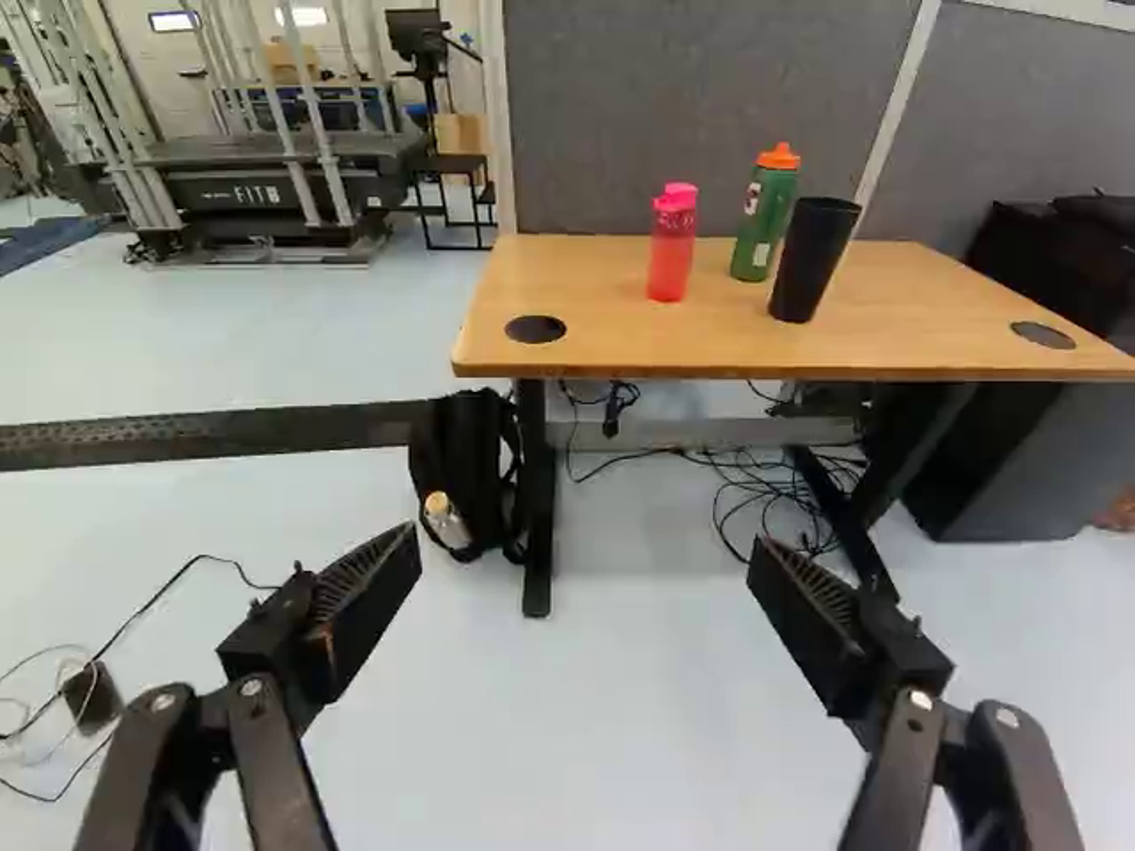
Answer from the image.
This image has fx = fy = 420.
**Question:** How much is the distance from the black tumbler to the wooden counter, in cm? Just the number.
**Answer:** 30.3

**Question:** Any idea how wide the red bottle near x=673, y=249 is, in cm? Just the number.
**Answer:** 6.9

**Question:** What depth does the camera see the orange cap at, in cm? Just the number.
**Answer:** 68.7

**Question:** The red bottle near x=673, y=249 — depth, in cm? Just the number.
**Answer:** 67.6

